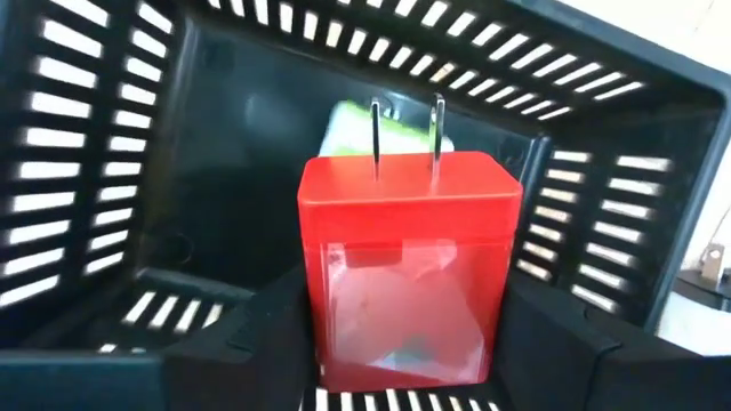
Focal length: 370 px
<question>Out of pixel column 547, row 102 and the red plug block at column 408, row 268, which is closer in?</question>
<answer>That's the red plug block at column 408, row 268.</answer>
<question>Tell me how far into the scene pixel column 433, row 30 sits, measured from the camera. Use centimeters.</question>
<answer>9 centimeters from the camera.</answer>
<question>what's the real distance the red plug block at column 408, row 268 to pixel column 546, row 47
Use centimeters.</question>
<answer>About 6 centimeters, straight-line.</answer>
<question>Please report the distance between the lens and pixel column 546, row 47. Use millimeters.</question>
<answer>Approximately 88 millimeters.</answer>
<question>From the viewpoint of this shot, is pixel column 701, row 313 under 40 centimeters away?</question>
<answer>Yes.</answer>
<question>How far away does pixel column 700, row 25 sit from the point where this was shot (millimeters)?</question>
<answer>Depth: 146 millimeters.</answer>
